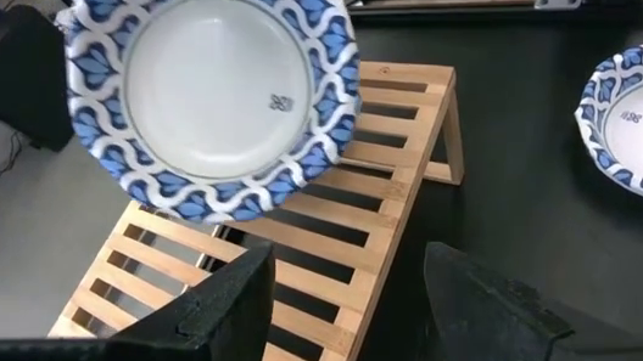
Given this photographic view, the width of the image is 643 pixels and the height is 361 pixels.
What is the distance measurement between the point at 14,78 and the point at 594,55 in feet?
8.081

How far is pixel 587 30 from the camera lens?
487 millimetres

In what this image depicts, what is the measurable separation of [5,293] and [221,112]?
2.221 meters

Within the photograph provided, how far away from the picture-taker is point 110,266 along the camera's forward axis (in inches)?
13.34

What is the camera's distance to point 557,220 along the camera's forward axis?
1.287 feet

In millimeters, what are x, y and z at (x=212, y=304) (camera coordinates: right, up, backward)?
(-19, -22, -68)

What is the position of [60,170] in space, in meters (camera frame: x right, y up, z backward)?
(-1.470, 0.054, -2.176)

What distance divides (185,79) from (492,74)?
390mm

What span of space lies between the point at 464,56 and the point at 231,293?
1.773ft

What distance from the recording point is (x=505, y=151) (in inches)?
17.64

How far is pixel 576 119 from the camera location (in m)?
0.399

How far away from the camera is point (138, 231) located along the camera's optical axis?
35.9cm

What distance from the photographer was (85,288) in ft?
1.101

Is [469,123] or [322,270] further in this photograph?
[469,123]

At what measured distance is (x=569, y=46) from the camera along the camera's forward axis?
0.486 meters

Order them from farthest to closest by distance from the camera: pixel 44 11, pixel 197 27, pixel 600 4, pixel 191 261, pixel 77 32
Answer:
pixel 44 11
pixel 600 4
pixel 191 261
pixel 197 27
pixel 77 32

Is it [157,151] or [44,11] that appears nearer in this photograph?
[157,151]

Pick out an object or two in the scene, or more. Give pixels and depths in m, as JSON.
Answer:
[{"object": "held bowl", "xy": [208, 83], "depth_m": 0.285}, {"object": "slats", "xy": [336, 247], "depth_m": 0.273}]
